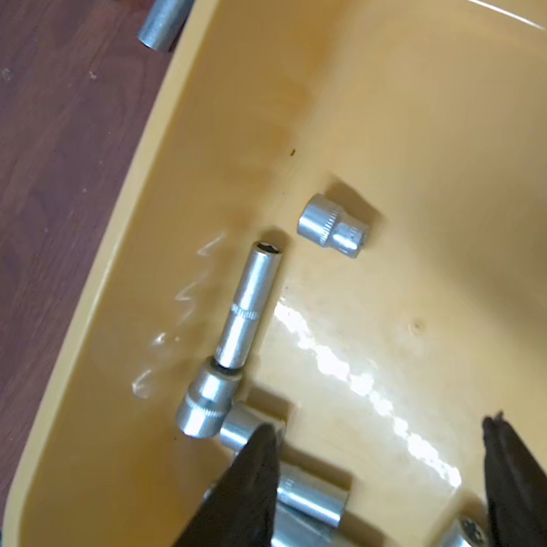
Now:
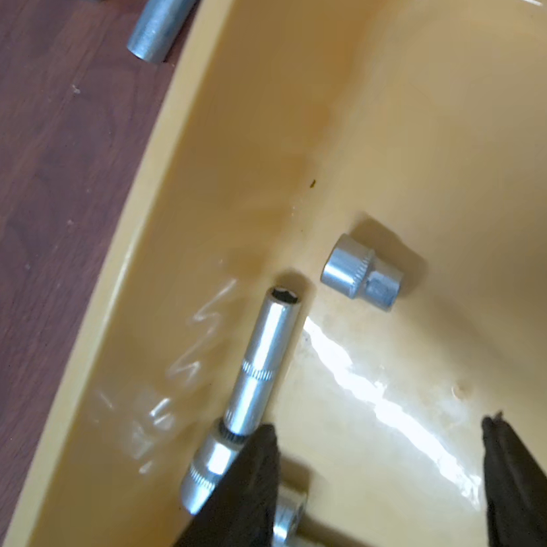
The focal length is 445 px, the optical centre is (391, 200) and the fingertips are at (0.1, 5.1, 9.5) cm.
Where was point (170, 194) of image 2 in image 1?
[165, 160]
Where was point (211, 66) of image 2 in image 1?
[201, 41]
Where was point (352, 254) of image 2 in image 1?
[322, 209]
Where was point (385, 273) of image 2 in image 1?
[351, 225]
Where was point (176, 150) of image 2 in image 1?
[171, 122]
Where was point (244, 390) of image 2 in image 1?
[232, 328]
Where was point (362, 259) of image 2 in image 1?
[331, 213]
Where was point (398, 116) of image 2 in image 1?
[363, 94]
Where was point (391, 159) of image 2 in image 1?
[358, 130]
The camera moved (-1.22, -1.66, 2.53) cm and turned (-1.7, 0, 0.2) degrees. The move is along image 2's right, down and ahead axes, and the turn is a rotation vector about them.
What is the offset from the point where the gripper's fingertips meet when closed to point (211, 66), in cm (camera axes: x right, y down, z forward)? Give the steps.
In image 1: (201, 41)
Lens distortion: small, but non-square pixels can throw off triangulation
Estimated depth: about 8.1 cm
Right of the camera = (x - centre x) * depth / focal length = (211 - 391) * 8.1 / 445 = -3.3 cm
Down from the camera = (y - centre y) * depth / focal length = (66 - 200) * 8.1 / 445 = -2.4 cm
From the fingertips = (right, down, depth) - fingertips = (-3.3, -2.4, 8.1) - (0.1, 5.1, 9.5) = (-3.4, -7.5, -1.4) cm
Would closing now pinch that exact spot? no
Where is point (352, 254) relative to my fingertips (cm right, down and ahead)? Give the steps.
In image 1: (322, 209)
Lens distortion: small
Without the rotation = (322, 209) rotated by (1.7, 0, -0.2) degrees = (322, 196)
Parallax in y = 196 - 254 = -58 px
Pixels from centre = 196 - 200 = -4 px
Depth = (focal length * move down - pixels from centre * move ahead) / parallax = (445 * (-1.66) - (-4) * 2.53) / (-58) = (-738.7 - (-10.12)) / (-58) = -728.58 / (-58) = 12.6 cm
Right of the camera = (x - centre x) * depth / focal length = (352 - 391) * 12.6 / 445 = -1.1 cm
Down from the camera = (y - centre y) * depth / focal length = (254 - 200) * 12.6 / 445 = 1.5 cm
From the fingertips = (right, down, depth) - fingertips = (-1.1, 1.5, 12.6) - (0.1, 5.1, 9.5) = (-1.2, -3.6, 3.1) cm
Would closing now pinch that exact spot? no
